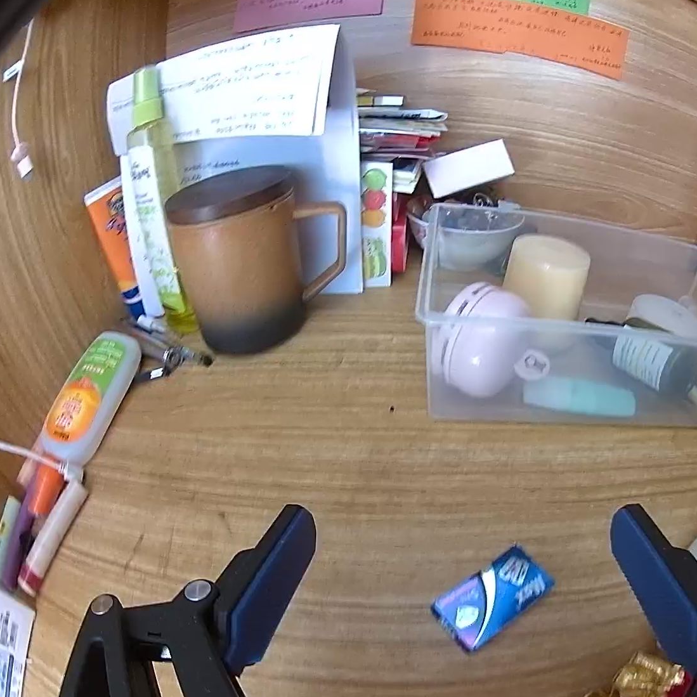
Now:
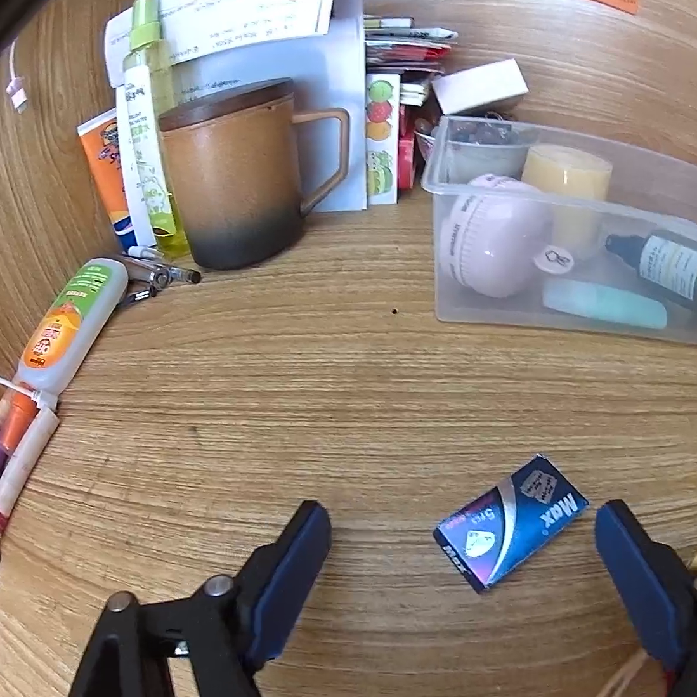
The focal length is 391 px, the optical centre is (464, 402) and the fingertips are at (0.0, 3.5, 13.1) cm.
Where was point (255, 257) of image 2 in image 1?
[262, 344]
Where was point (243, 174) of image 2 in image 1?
[250, 272]
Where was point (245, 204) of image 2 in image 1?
[252, 299]
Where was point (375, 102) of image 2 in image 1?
[370, 190]
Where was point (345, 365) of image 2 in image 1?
[351, 462]
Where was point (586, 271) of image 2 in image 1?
[564, 361]
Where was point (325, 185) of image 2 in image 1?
[325, 275]
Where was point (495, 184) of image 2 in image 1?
[479, 298]
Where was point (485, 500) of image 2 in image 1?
[470, 582]
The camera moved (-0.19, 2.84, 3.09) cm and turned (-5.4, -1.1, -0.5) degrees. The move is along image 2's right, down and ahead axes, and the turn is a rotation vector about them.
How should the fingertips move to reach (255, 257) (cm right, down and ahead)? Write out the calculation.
Match in image 1: (262, 344)
Lens distortion: too large to triangulate
Depth ~ 20.8 cm
Right of the camera ~ -13.1 cm
Down from the camera ~ -9.1 cm
Offset = (right, down, depth) - fingertips = (-13.1, -9.1, 20.8) - (0.0, 3.5, 13.1) = (-13.1, -12.6, 7.7) cm
Between the fingers? no
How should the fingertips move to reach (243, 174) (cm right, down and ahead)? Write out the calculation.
Match in image 1: (250, 272)
Lens distortion: too large to triangulate
Depth ~ 16.5 cm
Right of the camera ~ -12.3 cm
Down from the camera ~ -12.7 cm
Offset = (right, down, depth) - fingertips = (-12.3, -12.7, 16.5) - (0.0, 3.5, 13.1) = (-12.3, -16.2, 3.4) cm
Between the fingers? no
